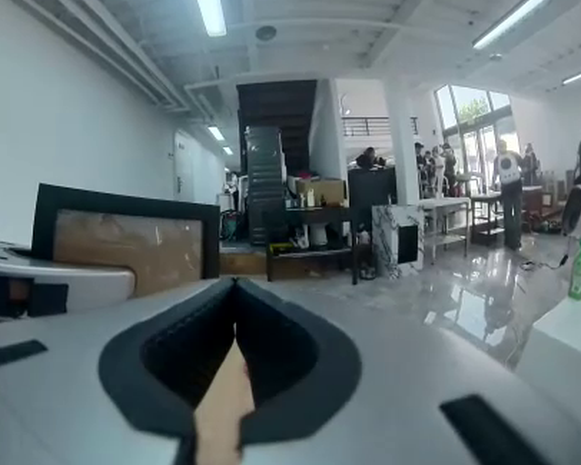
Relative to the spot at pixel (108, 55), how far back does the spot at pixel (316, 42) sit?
3.0 feet

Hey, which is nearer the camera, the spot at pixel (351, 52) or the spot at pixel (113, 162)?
the spot at pixel (113, 162)

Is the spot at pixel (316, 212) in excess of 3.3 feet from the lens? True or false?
true

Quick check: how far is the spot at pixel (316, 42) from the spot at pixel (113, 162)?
9.1 feet

